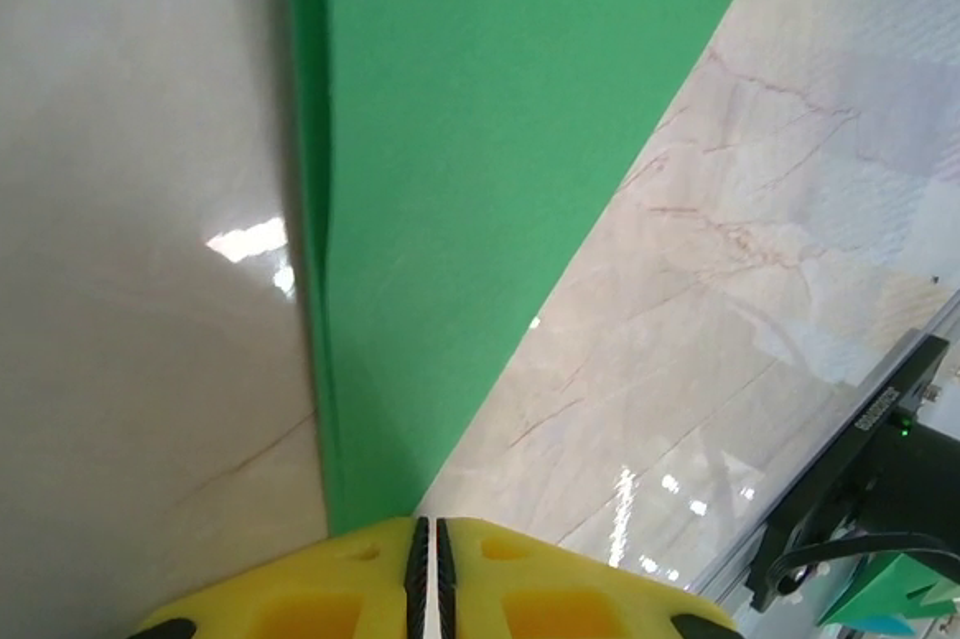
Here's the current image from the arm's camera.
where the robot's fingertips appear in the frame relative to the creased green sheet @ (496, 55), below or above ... below
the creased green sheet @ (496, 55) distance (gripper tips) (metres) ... 0.067
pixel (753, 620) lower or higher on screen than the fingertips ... lower
